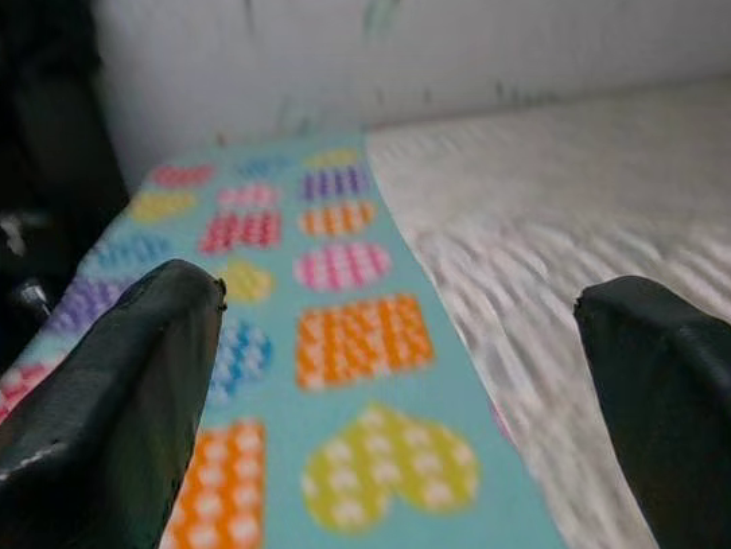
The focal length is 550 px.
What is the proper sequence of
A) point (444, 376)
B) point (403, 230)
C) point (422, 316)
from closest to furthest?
point (444, 376), point (422, 316), point (403, 230)

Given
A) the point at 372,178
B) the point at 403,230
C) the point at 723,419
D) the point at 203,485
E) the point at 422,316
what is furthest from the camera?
the point at 372,178

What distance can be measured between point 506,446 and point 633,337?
0.367 m

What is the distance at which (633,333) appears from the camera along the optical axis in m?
0.085

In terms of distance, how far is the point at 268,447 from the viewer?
456mm

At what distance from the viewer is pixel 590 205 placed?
2.689ft

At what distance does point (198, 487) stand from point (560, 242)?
527 mm

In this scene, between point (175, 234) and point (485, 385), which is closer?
point (485, 385)

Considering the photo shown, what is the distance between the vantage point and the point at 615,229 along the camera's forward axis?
0.736 meters

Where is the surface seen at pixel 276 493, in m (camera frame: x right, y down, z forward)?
(-0.067, 0.164, 0.413)

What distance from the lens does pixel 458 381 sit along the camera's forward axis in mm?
501

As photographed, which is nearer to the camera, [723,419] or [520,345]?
[723,419]

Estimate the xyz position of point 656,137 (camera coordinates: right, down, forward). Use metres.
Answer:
(0.563, -0.265, 1.067)

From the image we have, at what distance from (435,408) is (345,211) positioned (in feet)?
1.631

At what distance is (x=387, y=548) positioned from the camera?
0.360m

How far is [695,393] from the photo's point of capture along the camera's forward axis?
71mm

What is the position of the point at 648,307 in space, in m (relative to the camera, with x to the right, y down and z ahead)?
(0.044, 0.005, 0.086)

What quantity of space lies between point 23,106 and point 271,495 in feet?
3.011

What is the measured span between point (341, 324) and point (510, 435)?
0.235 metres

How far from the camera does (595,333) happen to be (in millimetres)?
99

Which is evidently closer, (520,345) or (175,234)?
(520,345)

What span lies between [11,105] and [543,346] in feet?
3.233

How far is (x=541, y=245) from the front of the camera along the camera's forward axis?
0.724 m
